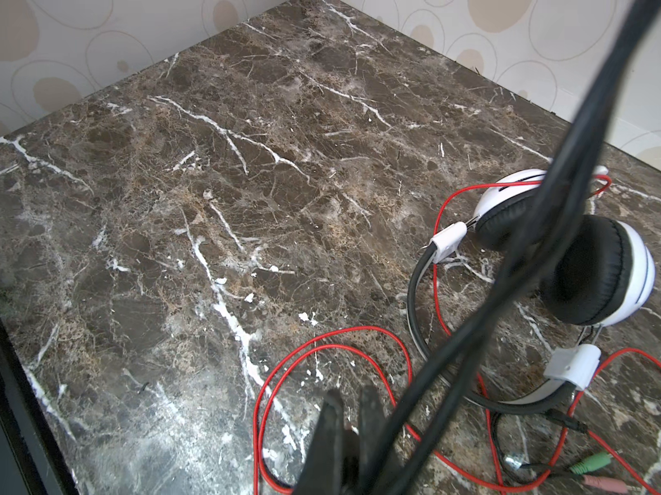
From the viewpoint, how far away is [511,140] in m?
0.397

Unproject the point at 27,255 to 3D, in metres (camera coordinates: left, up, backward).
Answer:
(0.346, -0.008, -0.349)

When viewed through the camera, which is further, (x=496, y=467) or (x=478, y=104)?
(x=478, y=104)

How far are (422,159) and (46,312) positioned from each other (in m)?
0.470

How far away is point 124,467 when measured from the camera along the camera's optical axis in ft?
0.828

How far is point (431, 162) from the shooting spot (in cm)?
38.5

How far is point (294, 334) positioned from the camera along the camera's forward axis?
0.291 metres

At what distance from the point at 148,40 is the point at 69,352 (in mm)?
522

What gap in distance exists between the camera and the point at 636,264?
205 millimetres

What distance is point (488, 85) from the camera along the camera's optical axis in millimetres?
455

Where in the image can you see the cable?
[557,205]

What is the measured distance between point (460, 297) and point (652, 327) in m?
0.205

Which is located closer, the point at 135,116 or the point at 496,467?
the point at 496,467

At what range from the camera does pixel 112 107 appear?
45.8 centimetres

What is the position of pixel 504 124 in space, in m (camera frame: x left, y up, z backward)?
(-0.273, 0.181, -0.412)

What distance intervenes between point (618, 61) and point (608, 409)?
32.2 cm

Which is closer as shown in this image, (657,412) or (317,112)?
(657,412)

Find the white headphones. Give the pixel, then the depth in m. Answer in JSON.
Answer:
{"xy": [626, 274], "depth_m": 0.205}

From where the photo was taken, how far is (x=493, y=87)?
1.486 ft
